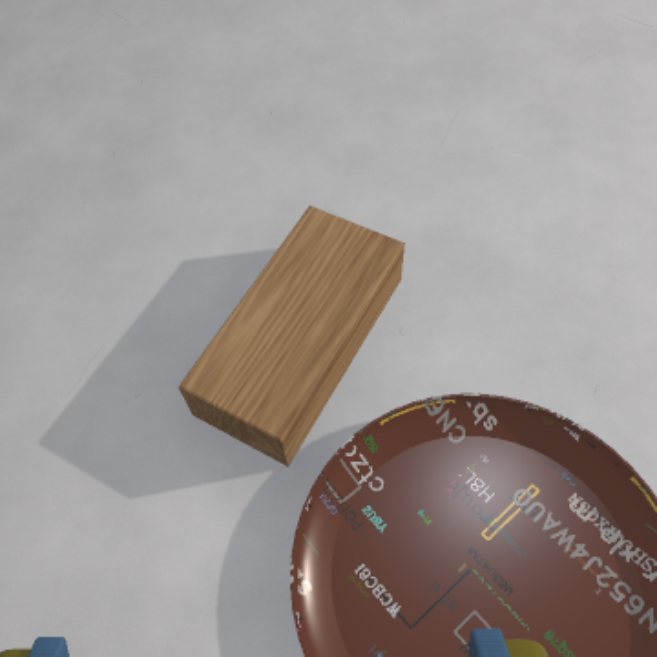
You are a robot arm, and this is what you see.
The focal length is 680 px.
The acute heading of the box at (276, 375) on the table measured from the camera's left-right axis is 61°.
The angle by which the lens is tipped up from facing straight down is 31°.
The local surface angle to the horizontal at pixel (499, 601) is 0°.
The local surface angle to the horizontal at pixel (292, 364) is 0°.
